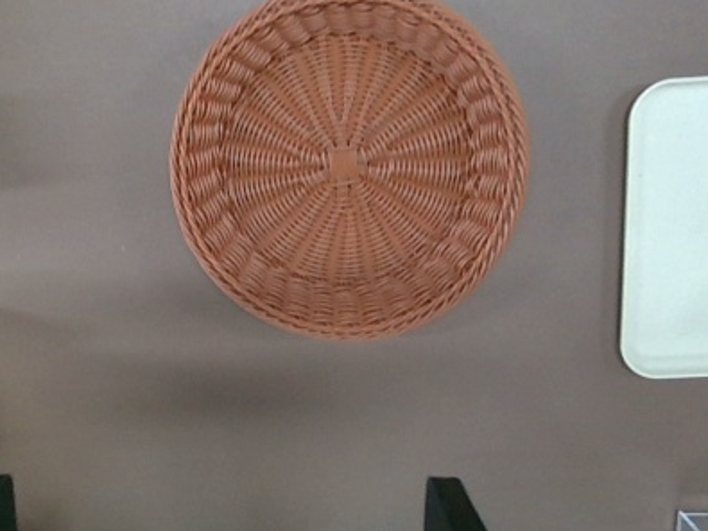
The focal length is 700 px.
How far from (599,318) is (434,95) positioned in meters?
0.253

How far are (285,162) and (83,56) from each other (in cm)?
20.6

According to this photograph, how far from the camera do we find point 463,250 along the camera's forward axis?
0.605 m

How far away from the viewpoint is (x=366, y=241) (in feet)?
2.048

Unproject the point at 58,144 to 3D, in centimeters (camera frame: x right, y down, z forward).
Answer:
(-27.2, -11.2, 61.4)

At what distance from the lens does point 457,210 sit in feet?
2.021

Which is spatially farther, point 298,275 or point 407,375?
point 407,375

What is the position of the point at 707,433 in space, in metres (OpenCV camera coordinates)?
(0.327, 0.156, 0.685)

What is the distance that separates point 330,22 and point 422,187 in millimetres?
160

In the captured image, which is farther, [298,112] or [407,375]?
[407,375]

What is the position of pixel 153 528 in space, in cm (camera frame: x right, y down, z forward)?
(-20.7, 27.1, 69.7)

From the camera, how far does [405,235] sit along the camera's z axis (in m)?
0.625

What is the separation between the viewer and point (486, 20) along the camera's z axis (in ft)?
1.974

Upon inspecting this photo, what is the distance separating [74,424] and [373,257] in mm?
344

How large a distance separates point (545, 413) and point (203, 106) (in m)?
0.423

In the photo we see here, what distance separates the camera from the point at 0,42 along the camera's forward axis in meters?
0.593

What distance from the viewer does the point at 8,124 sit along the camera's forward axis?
60.9 cm

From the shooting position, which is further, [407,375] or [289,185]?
[407,375]

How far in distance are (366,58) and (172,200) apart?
0.701 feet

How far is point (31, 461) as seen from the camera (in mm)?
679

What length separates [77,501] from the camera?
689mm
